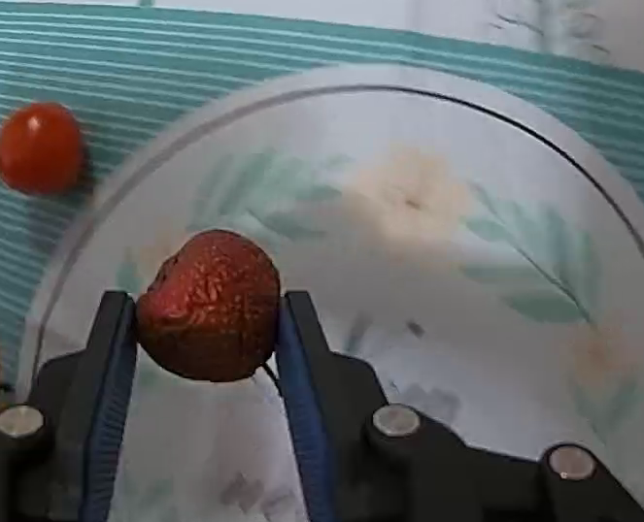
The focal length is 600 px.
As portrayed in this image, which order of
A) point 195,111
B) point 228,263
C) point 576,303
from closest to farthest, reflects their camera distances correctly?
point 228,263 < point 576,303 < point 195,111

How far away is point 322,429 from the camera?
8.9 cm

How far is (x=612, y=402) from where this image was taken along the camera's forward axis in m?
0.142

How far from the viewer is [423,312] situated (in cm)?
15.3

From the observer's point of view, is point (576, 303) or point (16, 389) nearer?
point (576, 303)

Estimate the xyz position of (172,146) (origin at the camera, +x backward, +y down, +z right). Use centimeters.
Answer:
(-16.9, -3.3, -4.4)

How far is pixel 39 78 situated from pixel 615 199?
0.186 metres

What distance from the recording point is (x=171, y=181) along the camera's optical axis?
16.8 cm

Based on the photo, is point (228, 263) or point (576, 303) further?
point (576, 303)

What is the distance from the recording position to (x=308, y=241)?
0.160 meters

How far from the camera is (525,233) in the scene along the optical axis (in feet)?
0.491

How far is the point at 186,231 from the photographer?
6.55 inches

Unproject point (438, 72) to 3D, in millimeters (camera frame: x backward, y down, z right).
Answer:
(-157, -51, 33)

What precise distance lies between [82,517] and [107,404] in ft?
0.079

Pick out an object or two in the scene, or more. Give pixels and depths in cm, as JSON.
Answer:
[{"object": "rough dark-red fruit", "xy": [213, 311], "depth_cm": 11.1}, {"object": "white plate", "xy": [543, 185], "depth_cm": 15.0}]

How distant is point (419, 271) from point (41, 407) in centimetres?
10.0

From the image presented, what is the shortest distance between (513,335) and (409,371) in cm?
2.8

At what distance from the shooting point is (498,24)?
6.07 inches
